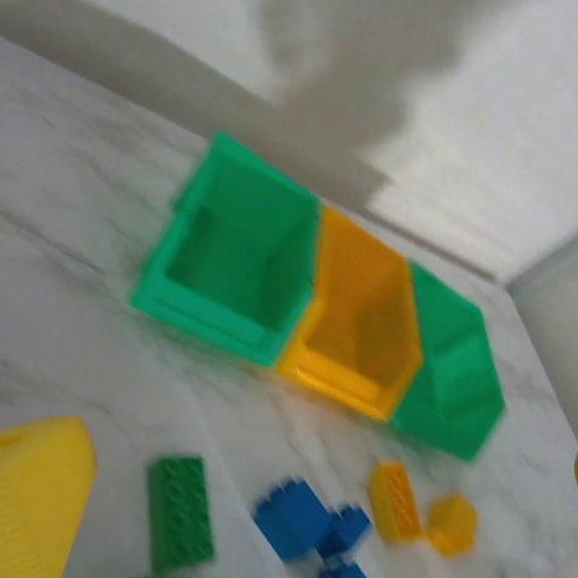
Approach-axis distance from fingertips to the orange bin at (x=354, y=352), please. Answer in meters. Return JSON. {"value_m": 0.341}
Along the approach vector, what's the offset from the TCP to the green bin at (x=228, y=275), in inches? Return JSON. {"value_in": 13.0}
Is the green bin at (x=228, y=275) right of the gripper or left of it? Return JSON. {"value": "left"}
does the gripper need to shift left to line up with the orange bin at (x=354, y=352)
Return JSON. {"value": false}
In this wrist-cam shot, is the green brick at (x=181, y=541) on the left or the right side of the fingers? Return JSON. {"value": "left"}
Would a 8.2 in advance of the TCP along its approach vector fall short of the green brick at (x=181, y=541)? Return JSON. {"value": false}
